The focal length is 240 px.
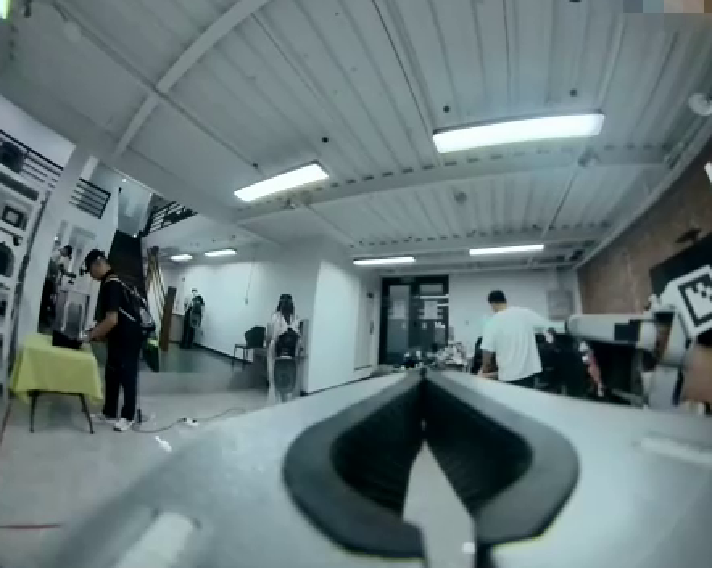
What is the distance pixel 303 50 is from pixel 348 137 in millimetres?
966

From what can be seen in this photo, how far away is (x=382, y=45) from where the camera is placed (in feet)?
4.069

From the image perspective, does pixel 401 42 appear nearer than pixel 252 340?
Yes

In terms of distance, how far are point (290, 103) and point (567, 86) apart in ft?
7.889

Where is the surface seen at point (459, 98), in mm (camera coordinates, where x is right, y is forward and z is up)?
(803, 1542, 1544)

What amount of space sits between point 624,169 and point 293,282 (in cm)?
577.8

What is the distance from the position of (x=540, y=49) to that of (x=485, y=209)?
249.6 centimetres

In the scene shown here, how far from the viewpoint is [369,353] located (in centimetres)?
584.4

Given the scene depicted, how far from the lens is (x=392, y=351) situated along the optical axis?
5.576 meters

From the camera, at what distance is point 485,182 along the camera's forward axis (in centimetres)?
260.1

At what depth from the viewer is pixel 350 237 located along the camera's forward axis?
4912mm

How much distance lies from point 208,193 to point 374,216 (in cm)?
275.2

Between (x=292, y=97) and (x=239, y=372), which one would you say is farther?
(x=239, y=372)

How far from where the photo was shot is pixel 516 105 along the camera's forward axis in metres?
1.430

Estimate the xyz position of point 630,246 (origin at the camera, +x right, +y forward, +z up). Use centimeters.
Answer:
(412.8, 222.5, 45.2)

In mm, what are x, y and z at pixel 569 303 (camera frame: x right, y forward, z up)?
(4632, 4095, -562)

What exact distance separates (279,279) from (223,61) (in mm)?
4154

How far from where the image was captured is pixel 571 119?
1006 mm

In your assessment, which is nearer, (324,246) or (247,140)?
(247,140)

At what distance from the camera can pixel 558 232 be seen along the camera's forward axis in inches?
129.68

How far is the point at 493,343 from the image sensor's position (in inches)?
85.73

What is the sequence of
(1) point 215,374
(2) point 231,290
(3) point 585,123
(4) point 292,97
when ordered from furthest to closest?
(2) point 231,290
(1) point 215,374
(4) point 292,97
(3) point 585,123

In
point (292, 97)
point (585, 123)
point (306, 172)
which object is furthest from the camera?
point (306, 172)
